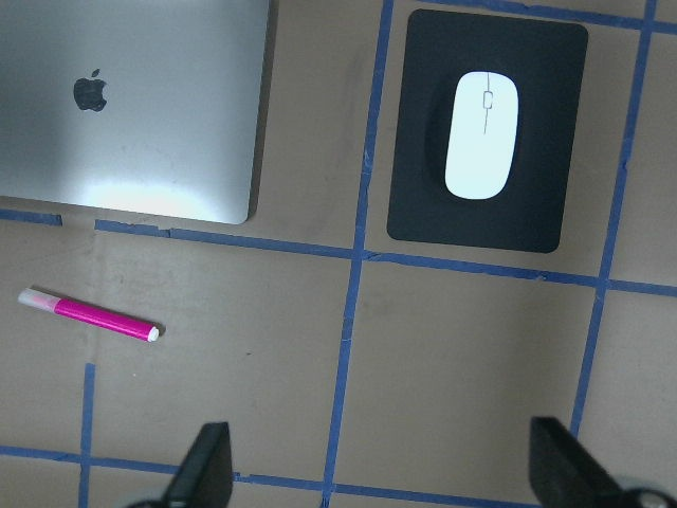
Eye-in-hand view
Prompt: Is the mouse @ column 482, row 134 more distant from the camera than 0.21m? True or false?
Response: True

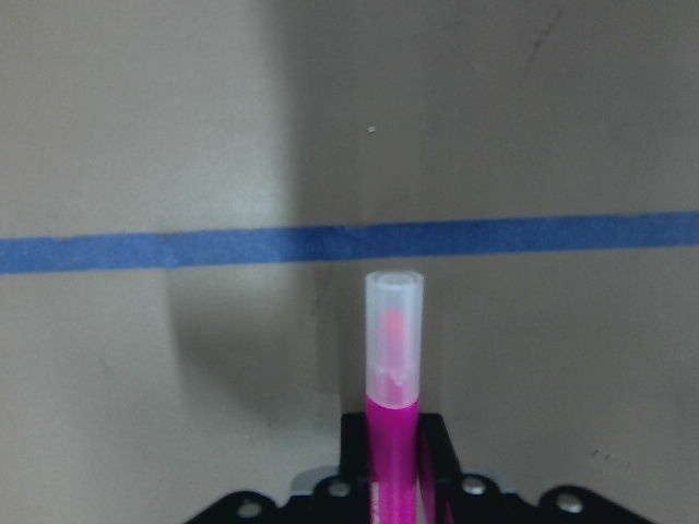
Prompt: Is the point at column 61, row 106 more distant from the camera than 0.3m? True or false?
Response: False

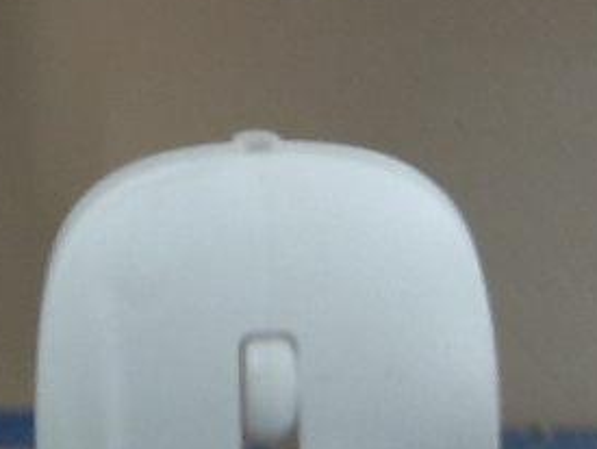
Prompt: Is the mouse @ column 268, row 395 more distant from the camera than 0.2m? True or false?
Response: False

